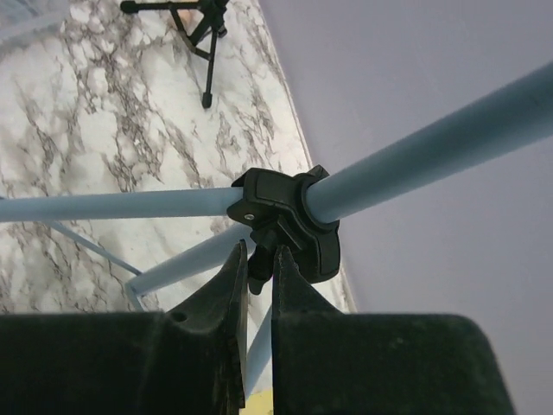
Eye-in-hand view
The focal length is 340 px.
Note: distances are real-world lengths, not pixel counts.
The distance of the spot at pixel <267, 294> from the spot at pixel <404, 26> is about 431 mm.
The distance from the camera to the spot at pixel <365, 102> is 548 mm.
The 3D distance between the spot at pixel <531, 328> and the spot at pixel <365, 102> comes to 388 mm.
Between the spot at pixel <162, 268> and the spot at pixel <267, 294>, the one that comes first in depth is the spot at pixel <162, 268>.
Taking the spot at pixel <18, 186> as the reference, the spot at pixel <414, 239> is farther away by 197 mm.
